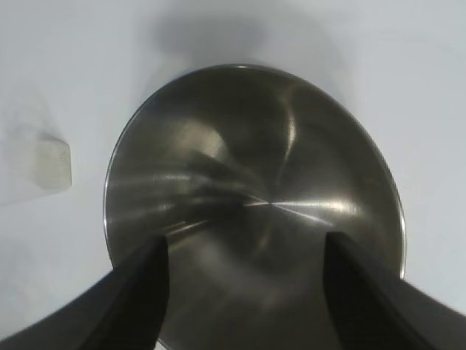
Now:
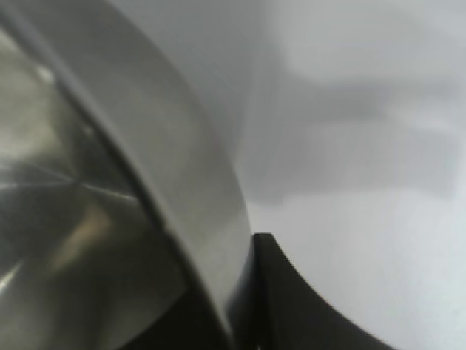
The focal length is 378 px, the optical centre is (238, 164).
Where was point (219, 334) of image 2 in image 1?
on the gripper
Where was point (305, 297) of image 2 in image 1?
on the gripper
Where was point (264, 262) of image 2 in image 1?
on the gripper
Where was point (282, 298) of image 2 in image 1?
on the gripper
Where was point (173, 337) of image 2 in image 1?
on the gripper
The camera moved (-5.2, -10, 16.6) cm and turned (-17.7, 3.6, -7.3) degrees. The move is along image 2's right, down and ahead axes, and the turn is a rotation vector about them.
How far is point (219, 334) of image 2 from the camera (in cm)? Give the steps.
In image 1: it moves with the camera, so can't triangulate
Depth by eye: about 6.7 cm
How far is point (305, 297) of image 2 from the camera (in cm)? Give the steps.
In image 1: it moves with the camera, so can't triangulate
Depth by eye: about 8.1 cm
